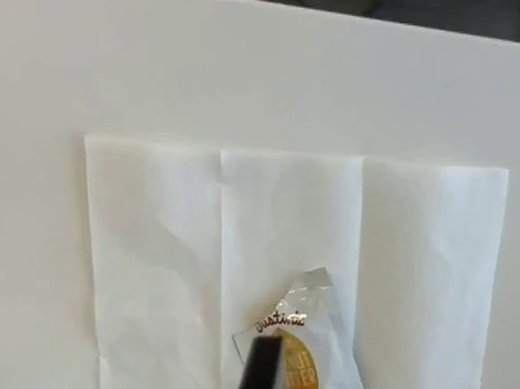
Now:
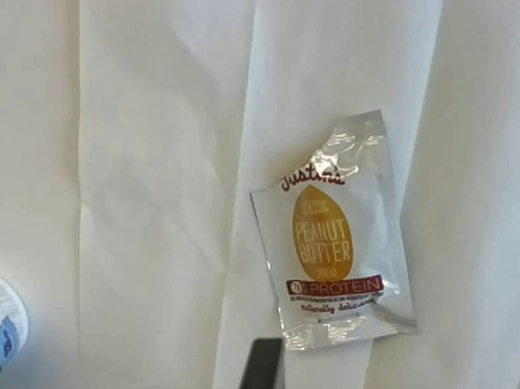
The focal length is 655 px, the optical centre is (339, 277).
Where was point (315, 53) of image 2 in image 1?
[271, 229]
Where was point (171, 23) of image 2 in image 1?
[159, 217]
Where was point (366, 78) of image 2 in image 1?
[312, 243]
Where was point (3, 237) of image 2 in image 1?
[39, 387]
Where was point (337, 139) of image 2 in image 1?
[294, 291]
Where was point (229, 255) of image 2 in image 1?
[220, 386]
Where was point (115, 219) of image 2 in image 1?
[127, 365]
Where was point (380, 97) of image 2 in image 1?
[324, 257]
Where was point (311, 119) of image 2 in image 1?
[273, 277]
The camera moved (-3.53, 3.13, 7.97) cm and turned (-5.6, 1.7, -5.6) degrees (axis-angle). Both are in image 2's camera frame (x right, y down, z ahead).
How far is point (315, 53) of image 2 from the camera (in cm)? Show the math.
In image 1: (271, 229)
Lens distortion: small
With the camera's turn undone = (271, 229) rotated by (5.6, -1.7, 5.6) degrees = (259, 156)
Disparity in y = 156 - 53 = 103 px
Pixels from centre = 156 - 277 = -121 px
Depth = (focal length * move down - pixels from centre * move ahead) / disparity = (655 * 3.13 - (-121) * 7.97) / 103 = (2050.15 - (-964.37)) / 103 = 3014.52 / 103 = 29.3 cm
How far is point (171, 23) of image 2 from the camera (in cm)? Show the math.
In image 1: (159, 217)
Lens distortion: small
With the camera's turn undone = (159, 217) rotated by (5.6, -1.7, 5.6) degrees = (145, 132)
Disparity in y = 132 - 23 = 109 px
Pixels from centre = 132 - 277 = -145 px
Depth = (focal length * move down - pixels from centre * move ahead) / disparity = (655 * 3.13 - (-145) * 7.97) / 109 = (2050.15 - (-1155.65)) / 109 = 3205.8 / 109 = 29.4 cm
